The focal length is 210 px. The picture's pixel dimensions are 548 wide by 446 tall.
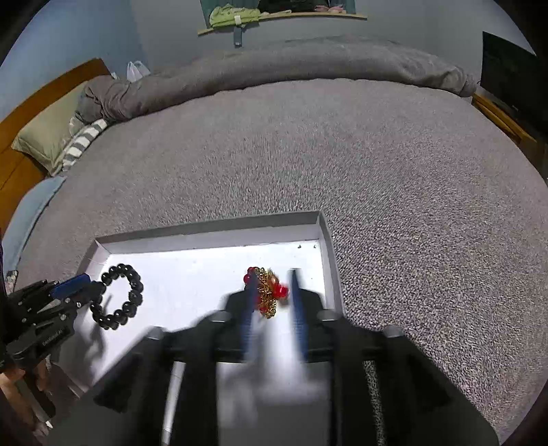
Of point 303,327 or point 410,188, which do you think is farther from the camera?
point 410,188

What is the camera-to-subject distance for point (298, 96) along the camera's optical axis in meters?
0.431

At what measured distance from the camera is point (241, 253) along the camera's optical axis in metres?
0.192

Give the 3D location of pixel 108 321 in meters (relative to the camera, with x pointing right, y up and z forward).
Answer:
(-0.169, -0.100, 0.153)

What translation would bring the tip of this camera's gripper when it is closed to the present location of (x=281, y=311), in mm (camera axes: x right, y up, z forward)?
(6, -29, 22)

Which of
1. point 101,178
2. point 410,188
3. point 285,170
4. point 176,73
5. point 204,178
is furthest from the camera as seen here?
point 176,73

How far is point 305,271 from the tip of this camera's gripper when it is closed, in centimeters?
4.7

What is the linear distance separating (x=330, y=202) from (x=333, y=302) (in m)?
0.118

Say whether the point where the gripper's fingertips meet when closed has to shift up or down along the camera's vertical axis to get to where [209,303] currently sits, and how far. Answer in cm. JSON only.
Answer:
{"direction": "down", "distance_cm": 3.0}

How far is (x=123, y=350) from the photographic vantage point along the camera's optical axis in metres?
0.141

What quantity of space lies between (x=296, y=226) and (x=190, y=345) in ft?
0.422

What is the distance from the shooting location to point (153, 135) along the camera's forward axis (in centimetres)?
46.5

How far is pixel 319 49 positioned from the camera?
487 mm

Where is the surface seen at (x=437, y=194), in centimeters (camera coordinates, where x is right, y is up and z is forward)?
(19.7, 3.7, 19.1)

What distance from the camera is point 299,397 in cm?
10.6

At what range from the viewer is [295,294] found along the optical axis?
101 mm

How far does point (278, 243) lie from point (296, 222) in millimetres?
30

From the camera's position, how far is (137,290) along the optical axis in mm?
176

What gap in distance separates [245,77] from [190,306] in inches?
25.58

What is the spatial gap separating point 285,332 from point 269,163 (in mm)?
211

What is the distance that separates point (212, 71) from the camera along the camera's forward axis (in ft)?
1.784

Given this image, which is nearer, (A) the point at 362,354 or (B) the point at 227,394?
(A) the point at 362,354

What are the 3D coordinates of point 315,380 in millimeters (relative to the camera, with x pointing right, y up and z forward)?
(30, -105, 112)

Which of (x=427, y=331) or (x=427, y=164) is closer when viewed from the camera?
(x=427, y=331)

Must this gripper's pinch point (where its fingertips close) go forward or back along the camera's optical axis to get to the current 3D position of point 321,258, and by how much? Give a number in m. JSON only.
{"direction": "forward", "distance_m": 0.042}

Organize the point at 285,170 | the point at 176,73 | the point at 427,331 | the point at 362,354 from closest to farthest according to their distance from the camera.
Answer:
1. the point at 362,354
2. the point at 427,331
3. the point at 285,170
4. the point at 176,73

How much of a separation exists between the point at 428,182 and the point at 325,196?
139 millimetres
